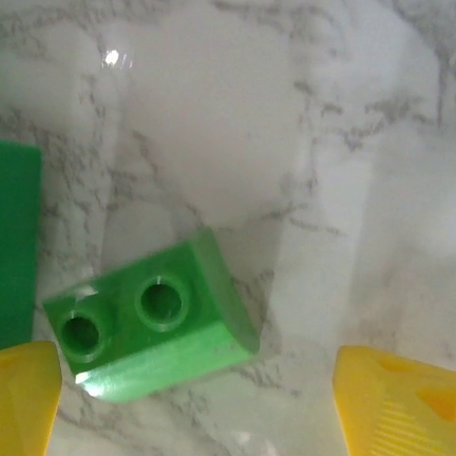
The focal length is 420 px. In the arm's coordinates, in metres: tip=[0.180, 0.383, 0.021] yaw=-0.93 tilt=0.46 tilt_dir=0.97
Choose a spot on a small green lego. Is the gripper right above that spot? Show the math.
Small green lego: at (153, 321)
Spot straight below the gripper: (197, 366)
Error right in the picture: about -0.004 m
Error up in the picture: about 0.017 m
Picture right, in the arm's axes = (cos(yaw), sin(yaw)) = (cos(-0.93), sin(-0.93)) = (0.598, -0.802)
Picture up, in the arm's axes = (-sin(yaw), cos(yaw)) = (0.802, 0.598)
Move = error right * picture right + error up * picture up = -0.004 * (0.598, -0.802) + 0.017 * (0.802, 0.598) = (0.011, 0.013) m
Target = tip + move = (0.180, 0.383) + (0.011, 0.013) = (0.191, 0.396) m
Length of the move = sqrt(0.011^2 + 0.013^2) = 0.017 m
Lined up (within 0.02 m)? 0.017 < 0.02, so yes
